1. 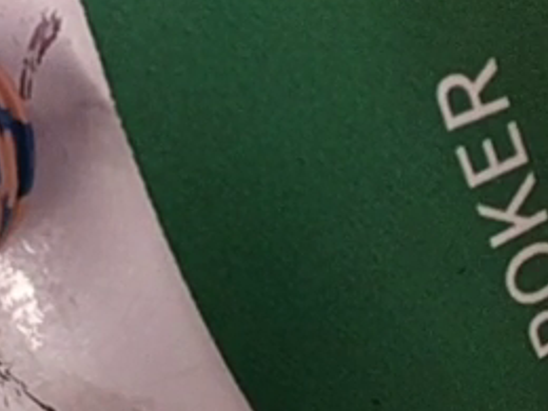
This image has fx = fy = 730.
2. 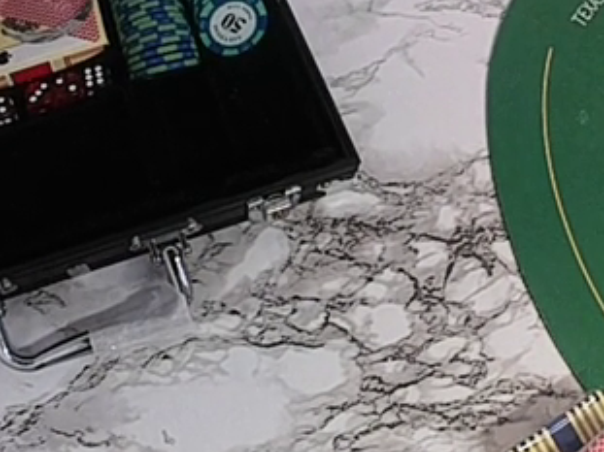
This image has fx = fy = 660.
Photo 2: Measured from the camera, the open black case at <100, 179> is 327 mm away.
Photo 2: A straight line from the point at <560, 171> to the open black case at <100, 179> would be 257 mm long.
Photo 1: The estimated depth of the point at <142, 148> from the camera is 99 mm.
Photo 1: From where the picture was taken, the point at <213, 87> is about 98 mm away.
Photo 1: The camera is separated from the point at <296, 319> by 105 mm.
